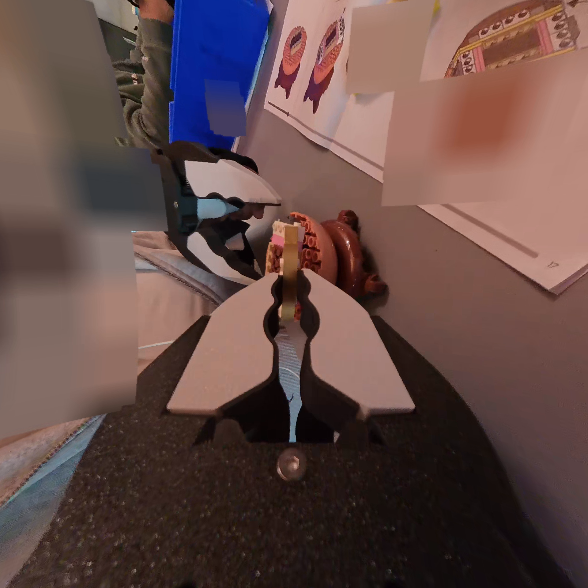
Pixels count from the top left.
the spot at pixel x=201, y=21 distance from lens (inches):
11.8
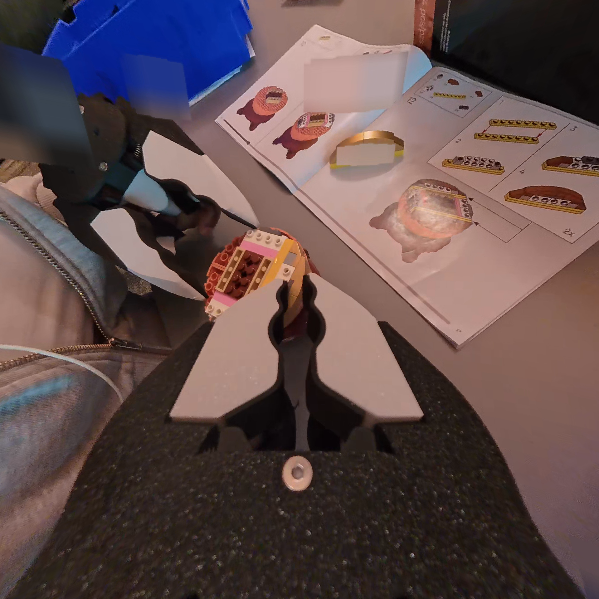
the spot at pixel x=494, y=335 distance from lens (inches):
6.2
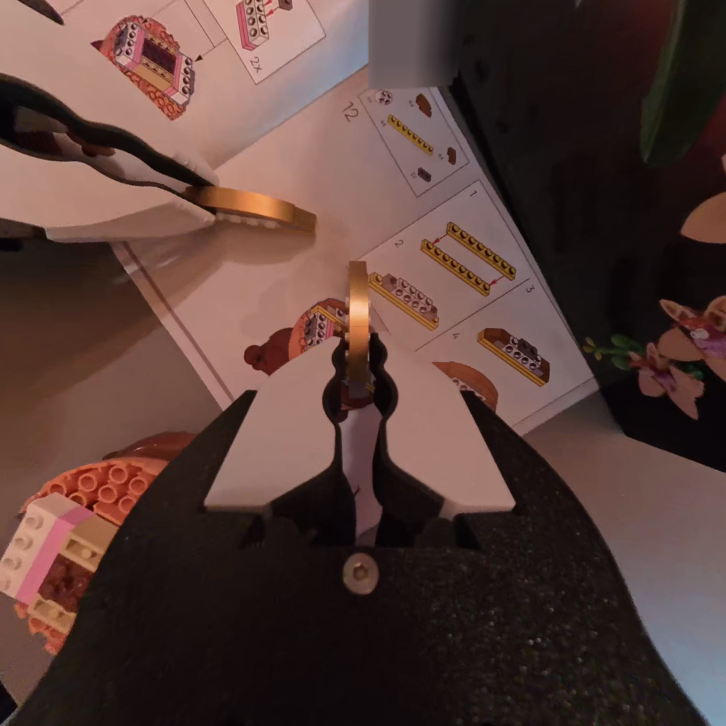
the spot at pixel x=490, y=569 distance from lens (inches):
2.0
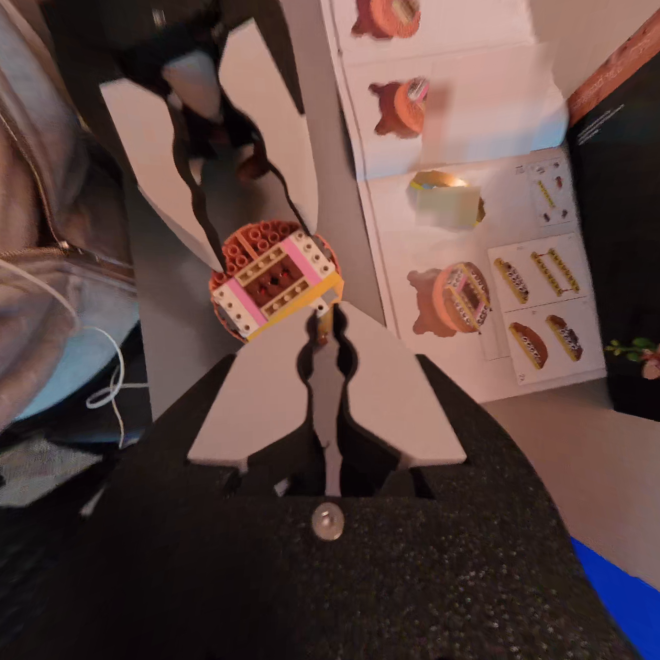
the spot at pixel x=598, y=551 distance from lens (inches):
8.8
